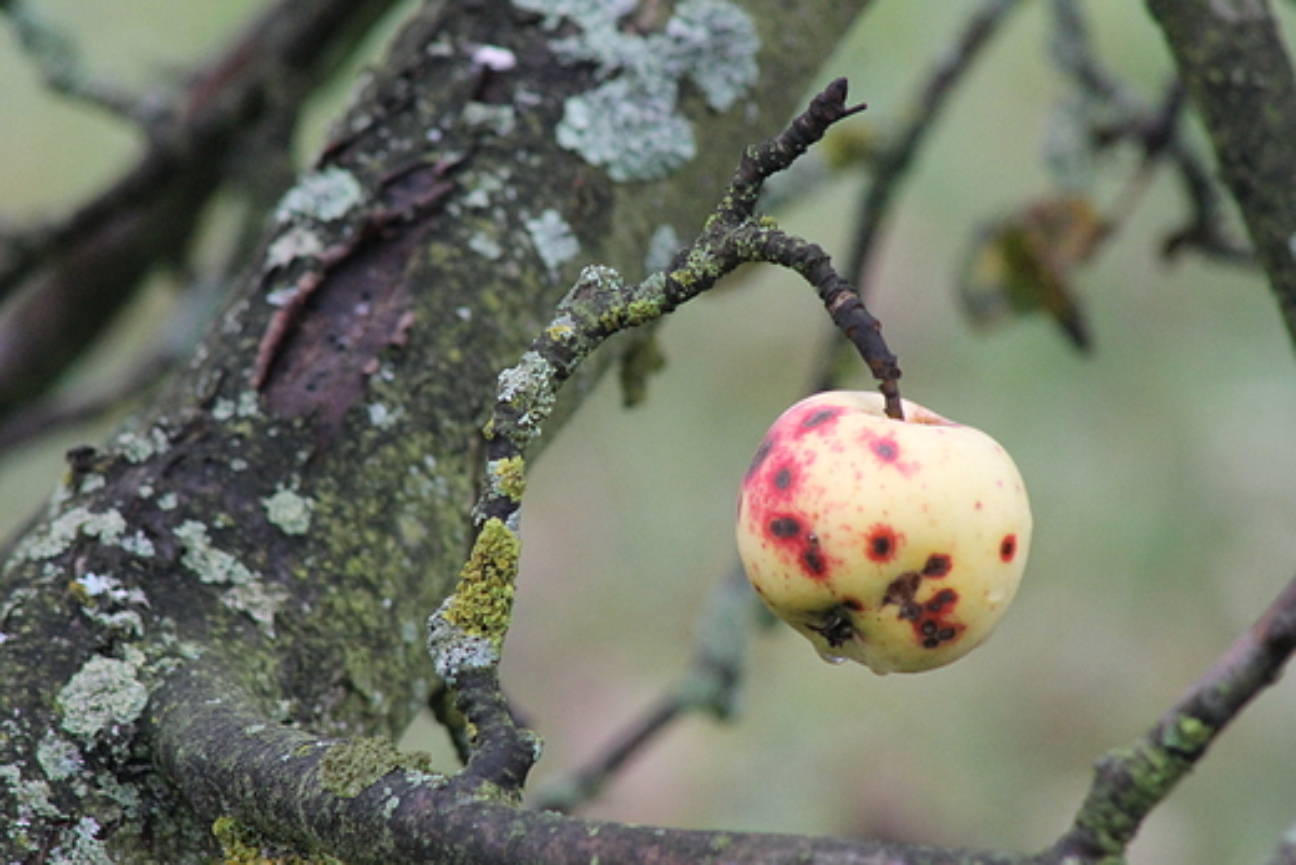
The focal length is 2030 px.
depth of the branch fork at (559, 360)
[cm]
42.9 cm
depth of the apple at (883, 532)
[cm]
43.1 cm
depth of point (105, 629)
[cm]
49.7 cm
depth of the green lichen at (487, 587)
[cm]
42.3 cm
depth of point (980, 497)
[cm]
43.4 cm
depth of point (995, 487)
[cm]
43.8 cm
